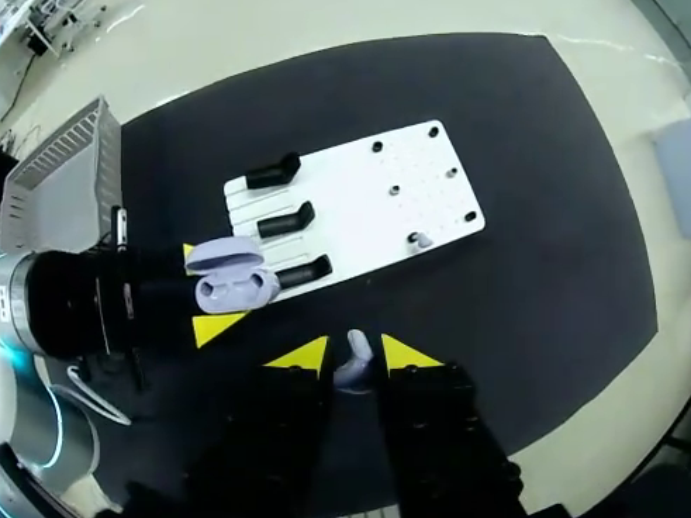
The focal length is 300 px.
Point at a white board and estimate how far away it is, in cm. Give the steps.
Position in the image: (363, 224)
Endpoints: (333, 146), (373, 269)
Apparent size = √((373 − 333)² + (269 − 146)²) = 129 px
Actual size ≈ 15.9 cm
Distance = focal length × actual size / apparent size = 300 × 15.9 / 129 = 37.0 cm
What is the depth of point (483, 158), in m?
0.380
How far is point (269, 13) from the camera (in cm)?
38.7
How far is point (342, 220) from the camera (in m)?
0.343
